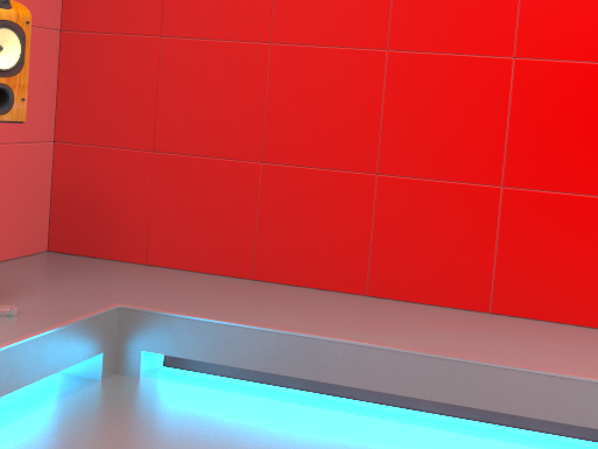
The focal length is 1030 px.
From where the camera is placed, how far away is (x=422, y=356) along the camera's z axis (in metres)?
3.37

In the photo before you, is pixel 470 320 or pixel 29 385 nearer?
pixel 29 385

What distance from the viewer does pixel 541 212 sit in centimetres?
400

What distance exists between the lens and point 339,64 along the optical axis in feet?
13.7

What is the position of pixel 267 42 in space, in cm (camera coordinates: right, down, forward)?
(-13, -76, 427)

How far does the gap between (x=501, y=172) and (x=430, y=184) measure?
0.28 meters

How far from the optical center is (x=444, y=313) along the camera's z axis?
4.04m

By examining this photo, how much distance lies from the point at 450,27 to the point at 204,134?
113 cm

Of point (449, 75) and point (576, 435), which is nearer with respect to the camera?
point (576, 435)

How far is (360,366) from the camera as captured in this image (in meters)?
3.44

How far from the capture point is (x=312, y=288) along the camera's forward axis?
4319 mm

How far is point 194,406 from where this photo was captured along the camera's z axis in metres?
3.44

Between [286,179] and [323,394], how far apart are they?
1.01 meters

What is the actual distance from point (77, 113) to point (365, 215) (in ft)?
4.56

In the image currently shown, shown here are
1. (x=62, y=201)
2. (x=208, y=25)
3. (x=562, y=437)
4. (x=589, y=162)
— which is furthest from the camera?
(x=62, y=201)

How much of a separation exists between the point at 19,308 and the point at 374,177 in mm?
1501

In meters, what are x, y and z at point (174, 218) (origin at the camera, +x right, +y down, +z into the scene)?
(-0.54, -0.03, 4.48)

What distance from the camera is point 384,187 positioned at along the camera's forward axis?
4.18 metres

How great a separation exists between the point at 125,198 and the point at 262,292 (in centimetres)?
82

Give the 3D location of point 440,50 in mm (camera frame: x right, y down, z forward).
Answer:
(555, -684, 4053)

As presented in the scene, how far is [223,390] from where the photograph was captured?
3650 millimetres

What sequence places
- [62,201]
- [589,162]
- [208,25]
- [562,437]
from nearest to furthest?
[562,437], [589,162], [208,25], [62,201]

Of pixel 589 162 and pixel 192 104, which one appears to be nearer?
pixel 589 162
